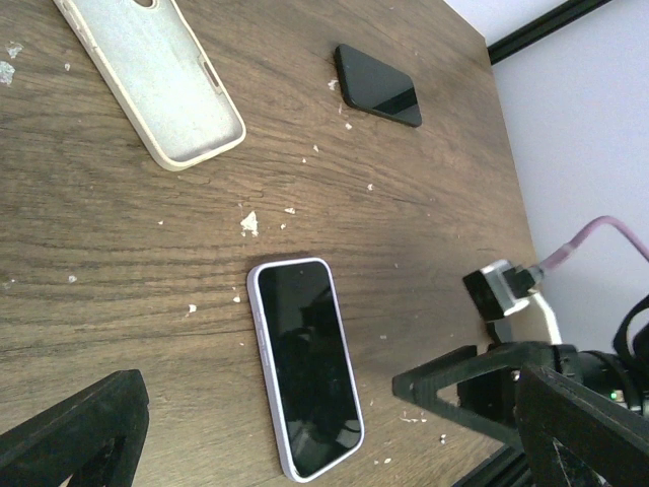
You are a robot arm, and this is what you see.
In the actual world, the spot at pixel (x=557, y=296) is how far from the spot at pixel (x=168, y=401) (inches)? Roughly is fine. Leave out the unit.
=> 29
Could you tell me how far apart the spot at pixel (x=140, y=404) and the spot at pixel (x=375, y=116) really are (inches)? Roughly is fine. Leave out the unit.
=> 16
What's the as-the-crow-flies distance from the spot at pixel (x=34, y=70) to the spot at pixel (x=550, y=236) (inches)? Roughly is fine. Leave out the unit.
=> 31
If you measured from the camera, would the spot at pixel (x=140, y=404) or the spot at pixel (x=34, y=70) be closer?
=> spot at pixel (x=140, y=404)
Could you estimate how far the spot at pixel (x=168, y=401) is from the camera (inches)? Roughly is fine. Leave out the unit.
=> 9
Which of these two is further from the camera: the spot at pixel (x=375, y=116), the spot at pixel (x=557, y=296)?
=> spot at pixel (x=557, y=296)
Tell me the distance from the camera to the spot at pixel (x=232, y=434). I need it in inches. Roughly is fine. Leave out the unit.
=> 10
